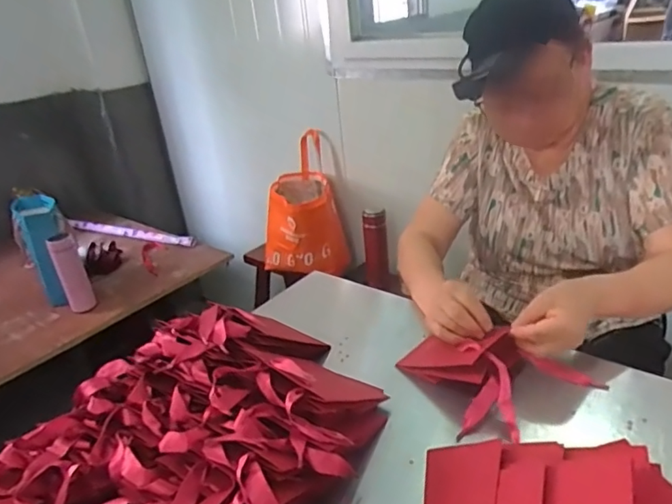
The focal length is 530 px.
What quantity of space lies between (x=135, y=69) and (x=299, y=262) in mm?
1318

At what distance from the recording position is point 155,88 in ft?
7.112

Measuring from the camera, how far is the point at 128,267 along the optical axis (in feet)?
5.837

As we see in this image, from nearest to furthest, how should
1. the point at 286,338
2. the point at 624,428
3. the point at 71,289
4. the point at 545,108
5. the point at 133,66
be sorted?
the point at 624,428 < the point at 286,338 < the point at 545,108 < the point at 71,289 < the point at 133,66

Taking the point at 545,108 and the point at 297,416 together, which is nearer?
the point at 297,416

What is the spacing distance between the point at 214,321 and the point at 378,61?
0.977 meters

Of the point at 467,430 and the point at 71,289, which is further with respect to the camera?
the point at 71,289

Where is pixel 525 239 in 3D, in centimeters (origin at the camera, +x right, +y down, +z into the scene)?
(35.5, -2.4, 99.1)

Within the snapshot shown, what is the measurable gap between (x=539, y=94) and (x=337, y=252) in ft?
2.897

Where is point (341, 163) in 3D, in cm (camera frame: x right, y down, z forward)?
(1.7, -27.6, 165.6)

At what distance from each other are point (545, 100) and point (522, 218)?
9.60 inches

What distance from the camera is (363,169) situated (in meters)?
1.623

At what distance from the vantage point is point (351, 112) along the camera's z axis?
5.248 ft

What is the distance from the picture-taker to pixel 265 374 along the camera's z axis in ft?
2.088

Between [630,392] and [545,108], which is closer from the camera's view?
[630,392]

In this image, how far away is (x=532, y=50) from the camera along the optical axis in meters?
0.775

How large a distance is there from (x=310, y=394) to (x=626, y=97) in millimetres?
731

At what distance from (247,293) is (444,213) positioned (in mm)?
936

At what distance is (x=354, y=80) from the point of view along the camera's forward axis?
1.537m

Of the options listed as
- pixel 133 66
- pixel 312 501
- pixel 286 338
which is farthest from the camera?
pixel 133 66

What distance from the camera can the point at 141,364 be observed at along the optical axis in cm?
66.9

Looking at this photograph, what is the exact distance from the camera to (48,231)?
155.3 cm

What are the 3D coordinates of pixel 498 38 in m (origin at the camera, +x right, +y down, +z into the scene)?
(0.264, -0.348, 0.862)
